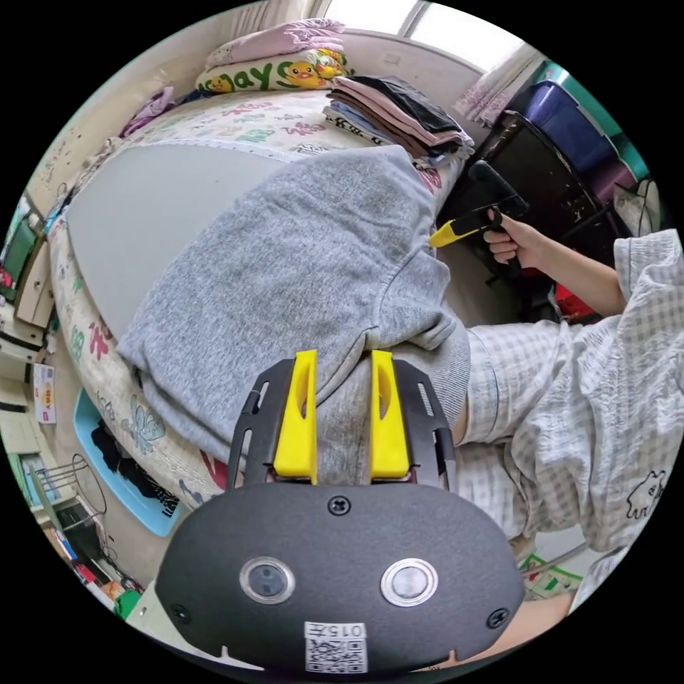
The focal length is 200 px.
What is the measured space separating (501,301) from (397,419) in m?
1.402

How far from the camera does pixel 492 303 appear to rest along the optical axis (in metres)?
1.010

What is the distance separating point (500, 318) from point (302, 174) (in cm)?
129.1

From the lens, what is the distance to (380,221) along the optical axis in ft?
0.892

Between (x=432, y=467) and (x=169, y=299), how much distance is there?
11.69 inches

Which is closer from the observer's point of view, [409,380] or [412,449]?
[412,449]

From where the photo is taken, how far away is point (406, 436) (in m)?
0.071

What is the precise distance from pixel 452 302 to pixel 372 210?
33.86 inches

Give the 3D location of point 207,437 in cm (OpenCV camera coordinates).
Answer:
(-15.9, 10.4, 18.6)

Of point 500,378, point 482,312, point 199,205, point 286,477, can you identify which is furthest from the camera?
point 482,312

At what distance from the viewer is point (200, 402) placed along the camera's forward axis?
17.9cm

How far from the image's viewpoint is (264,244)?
227mm

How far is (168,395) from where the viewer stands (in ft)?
0.606

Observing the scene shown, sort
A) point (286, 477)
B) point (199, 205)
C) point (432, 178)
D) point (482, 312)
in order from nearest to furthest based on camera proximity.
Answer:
point (286, 477) → point (199, 205) → point (432, 178) → point (482, 312)

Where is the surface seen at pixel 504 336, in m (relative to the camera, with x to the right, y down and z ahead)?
(0.199, -0.014, 0.202)

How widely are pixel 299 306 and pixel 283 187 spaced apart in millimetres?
199

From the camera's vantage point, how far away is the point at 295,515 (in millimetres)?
42

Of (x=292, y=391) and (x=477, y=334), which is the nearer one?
(x=292, y=391)

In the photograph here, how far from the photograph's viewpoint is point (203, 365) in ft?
0.626

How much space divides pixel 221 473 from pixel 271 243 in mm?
299

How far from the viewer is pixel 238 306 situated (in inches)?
8.46

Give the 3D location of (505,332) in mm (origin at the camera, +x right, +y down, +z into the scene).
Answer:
(208, -20, 208)

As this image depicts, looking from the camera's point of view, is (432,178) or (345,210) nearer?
(345,210)
